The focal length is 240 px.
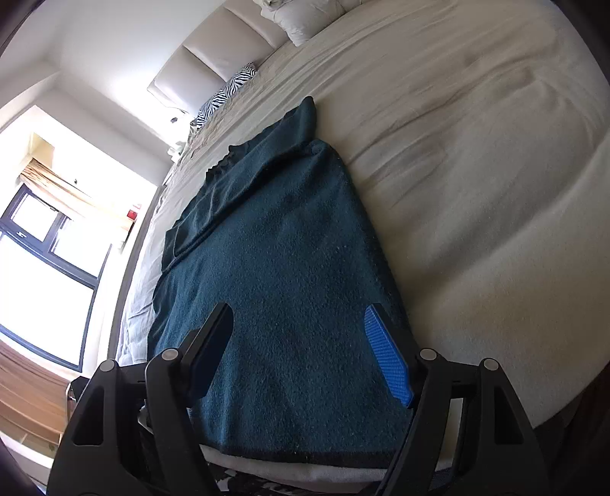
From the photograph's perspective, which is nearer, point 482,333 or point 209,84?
point 482,333

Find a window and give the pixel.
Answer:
[45,267]

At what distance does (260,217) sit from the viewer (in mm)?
317

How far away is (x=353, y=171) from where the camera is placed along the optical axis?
0.25m

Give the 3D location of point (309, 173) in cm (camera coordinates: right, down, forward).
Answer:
(1.4, -9.0, 28.2)

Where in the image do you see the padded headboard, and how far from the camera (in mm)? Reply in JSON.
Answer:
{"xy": [214, 64], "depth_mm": 1394}

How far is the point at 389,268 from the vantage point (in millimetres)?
175

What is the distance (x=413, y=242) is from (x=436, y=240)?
1.9 cm

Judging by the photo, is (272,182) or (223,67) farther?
(223,67)

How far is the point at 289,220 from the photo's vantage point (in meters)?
0.28

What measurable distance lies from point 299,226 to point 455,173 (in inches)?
6.73

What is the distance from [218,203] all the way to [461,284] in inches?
16.39

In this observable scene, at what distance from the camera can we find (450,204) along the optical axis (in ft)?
0.53

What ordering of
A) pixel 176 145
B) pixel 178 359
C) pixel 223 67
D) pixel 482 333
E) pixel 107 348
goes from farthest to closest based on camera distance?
1. pixel 176 145
2. pixel 223 67
3. pixel 107 348
4. pixel 482 333
5. pixel 178 359

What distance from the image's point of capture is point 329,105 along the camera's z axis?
1.165 feet

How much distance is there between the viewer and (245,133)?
56.8 cm

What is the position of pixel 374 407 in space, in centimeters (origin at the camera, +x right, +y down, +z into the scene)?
(5.2, 10.9, 12.6)

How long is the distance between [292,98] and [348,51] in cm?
20.6

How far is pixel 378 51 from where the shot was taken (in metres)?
0.35
